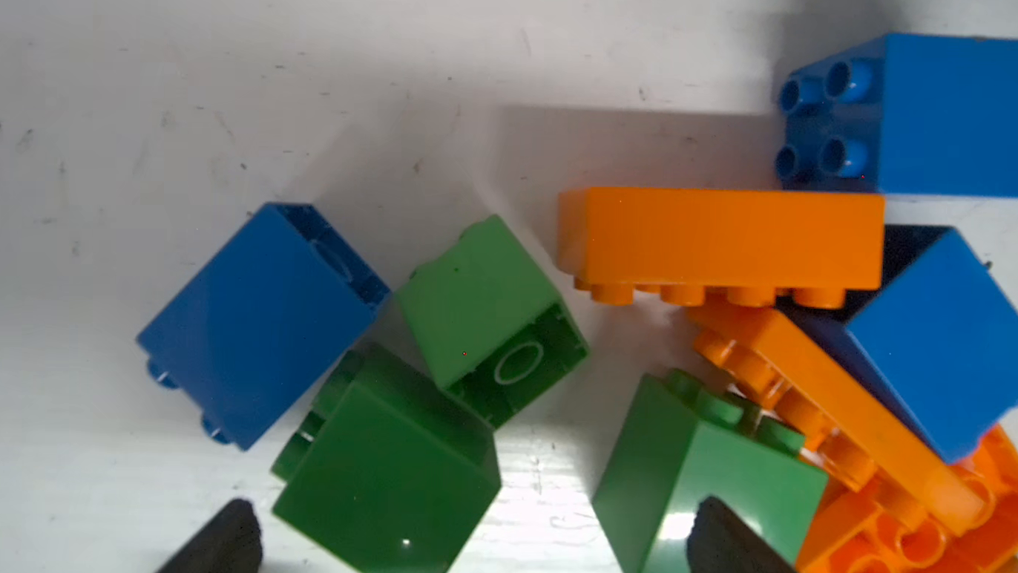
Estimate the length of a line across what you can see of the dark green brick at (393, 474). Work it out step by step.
True size ≈ 3.8 cm
Edges: (320, 424), (473, 530)
Size in pixels = √((473 − 320)² + (530 − 424)²) = 186 px
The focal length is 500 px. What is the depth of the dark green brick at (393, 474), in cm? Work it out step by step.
Distance = focal length × true size ÷ size in pixels = 500 × 3.8 ÷ 186 = 10.2 cm
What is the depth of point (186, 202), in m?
0.131
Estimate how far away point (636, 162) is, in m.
0.135
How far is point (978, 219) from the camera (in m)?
0.139
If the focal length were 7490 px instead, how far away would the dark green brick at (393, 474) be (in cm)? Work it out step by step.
Distance = focal length × true size ÷ size in pixels = 7490 × 3.8 ÷ 186 = 153.0 cm
